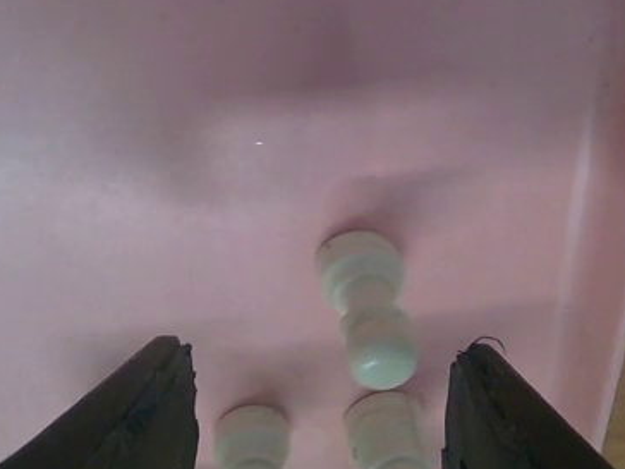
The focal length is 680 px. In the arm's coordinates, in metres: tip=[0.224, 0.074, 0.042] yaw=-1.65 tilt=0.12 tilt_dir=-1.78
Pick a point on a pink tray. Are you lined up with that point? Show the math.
Pink tray: pixel (146, 11)
Where the gripper would land: (309, 251)
Gap right in the image ~ -0.024 m
Gap up in the image ~ 0.046 m
Image right, in the arm's axes = (cos(yaw), sin(yaw)) = (cos(-1.65), sin(-1.65)) = (-0.079, -0.997)
Image up, in the arm's axes = (-sin(yaw), cos(yaw)) = (0.997, -0.079)
Move = gap right * image right + gap up * image up = -0.024 * (-0.079, -0.997) + 0.046 * (0.997, -0.079) = (0.048, 0.020) m
Goal = tip + move = (0.224, 0.074) + (0.048, 0.020) = (0.272, 0.094) m
Length of the move = sqrt(0.048**2 + 0.020**2) = 0.052 m
Lined up (within 0.02 m)? 0.052 >= 0.02, so no
